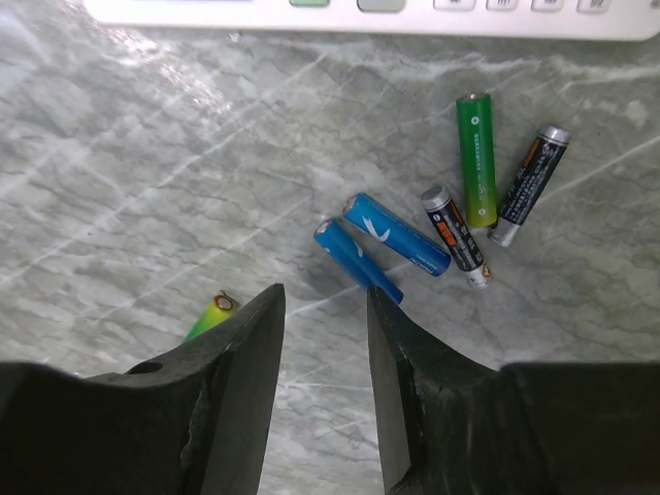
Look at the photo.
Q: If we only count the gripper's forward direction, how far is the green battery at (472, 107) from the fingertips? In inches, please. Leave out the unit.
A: 1.1
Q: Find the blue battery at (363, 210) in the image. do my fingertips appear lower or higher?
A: Lower.
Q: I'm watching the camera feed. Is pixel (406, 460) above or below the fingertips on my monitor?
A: Below.
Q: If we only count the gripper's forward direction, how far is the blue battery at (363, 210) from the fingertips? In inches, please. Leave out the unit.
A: 0.7
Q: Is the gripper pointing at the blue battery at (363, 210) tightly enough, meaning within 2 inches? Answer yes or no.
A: Yes.
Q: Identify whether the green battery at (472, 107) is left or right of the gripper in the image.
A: right
